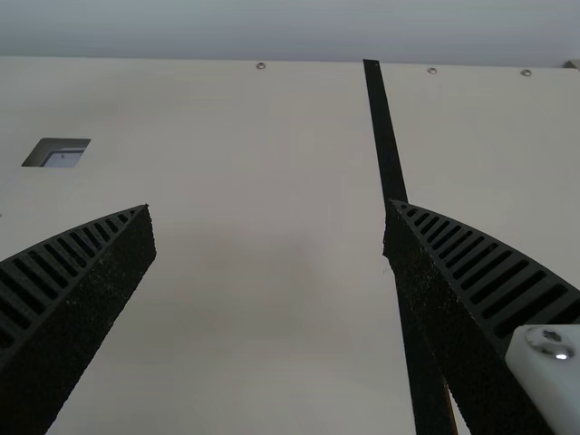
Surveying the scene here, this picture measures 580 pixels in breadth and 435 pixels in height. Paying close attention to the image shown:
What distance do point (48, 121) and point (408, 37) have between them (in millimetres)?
533

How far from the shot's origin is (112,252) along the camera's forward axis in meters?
0.098

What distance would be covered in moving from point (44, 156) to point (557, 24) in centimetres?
73.7

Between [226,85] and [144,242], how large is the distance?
1.413ft

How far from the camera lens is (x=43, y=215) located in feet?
1.162

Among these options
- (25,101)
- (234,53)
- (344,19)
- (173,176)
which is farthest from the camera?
(234,53)

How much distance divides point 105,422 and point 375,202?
0.948 ft

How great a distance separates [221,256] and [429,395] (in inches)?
7.79

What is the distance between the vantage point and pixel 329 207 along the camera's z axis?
358 mm

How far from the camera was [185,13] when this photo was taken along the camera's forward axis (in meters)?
0.545

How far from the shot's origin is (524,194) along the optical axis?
0.368m

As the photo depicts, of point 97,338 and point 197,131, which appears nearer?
point 97,338

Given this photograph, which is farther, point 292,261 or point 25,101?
point 25,101

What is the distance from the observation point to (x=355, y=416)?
0.791 feet

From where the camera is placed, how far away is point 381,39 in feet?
1.846

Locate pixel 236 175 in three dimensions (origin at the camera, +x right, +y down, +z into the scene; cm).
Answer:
(-5.8, -4.5, 38.7)

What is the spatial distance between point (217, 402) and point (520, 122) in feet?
1.525

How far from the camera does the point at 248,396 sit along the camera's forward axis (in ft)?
0.817

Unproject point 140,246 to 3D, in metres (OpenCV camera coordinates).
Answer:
(-0.048, 0.010, 0.114)

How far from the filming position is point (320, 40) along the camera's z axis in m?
0.568

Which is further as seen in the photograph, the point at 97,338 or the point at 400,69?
the point at 400,69

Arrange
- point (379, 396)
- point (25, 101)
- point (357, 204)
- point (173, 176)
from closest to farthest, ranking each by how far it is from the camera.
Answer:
point (379, 396) < point (357, 204) < point (173, 176) < point (25, 101)

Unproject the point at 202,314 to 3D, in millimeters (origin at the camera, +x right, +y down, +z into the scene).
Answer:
(-71, 78, 288)
